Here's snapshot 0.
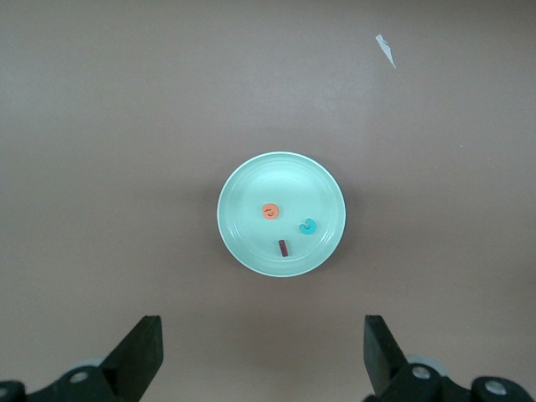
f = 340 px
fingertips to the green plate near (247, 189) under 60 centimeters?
Yes
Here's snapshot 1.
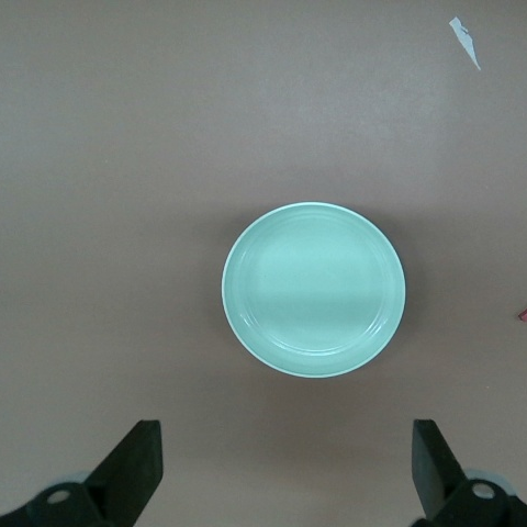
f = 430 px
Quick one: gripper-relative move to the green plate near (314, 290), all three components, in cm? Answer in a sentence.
Move 0.9 centimeters to the right, 1.0 centimeters up and 31.6 centimeters forward.
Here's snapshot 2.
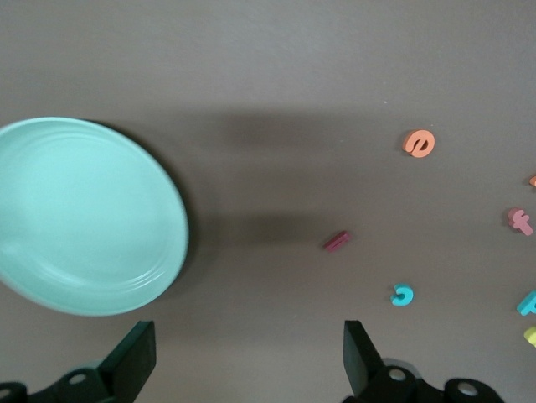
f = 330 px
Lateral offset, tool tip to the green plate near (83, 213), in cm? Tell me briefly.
17.2 centimeters to the left, approximately.
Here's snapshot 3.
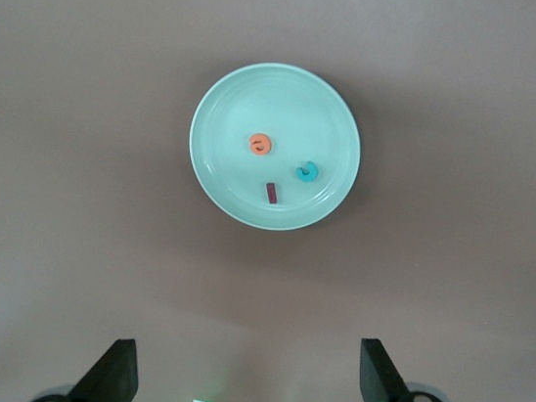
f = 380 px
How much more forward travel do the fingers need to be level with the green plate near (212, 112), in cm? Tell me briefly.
Still 29.0 centimeters.
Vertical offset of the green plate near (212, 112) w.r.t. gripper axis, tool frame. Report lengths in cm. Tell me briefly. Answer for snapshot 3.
Should be 14.4 centimeters up.
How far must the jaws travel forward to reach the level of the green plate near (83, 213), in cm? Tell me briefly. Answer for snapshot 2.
Roughly 15.3 centimeters ahead of the tips.
